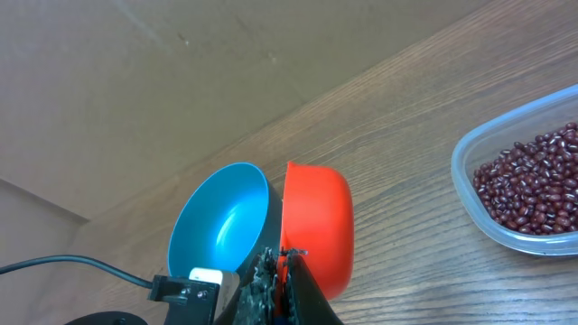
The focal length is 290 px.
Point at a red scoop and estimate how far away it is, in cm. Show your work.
Pixel: (319, 225)
Edge pixels: (282, 230), (353, 230)
Apparent size = 353 - 282 = 71 px
Physical size ≈ 2.7 cm
Depth = focal length × physical size / apparent size = 290 × 2.7 / 71 = 11.0 cm
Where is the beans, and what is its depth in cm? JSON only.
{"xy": [534, 185], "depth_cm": 23.2}
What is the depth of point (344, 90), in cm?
52.3
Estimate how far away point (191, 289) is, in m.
0.240
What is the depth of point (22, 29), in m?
0.465
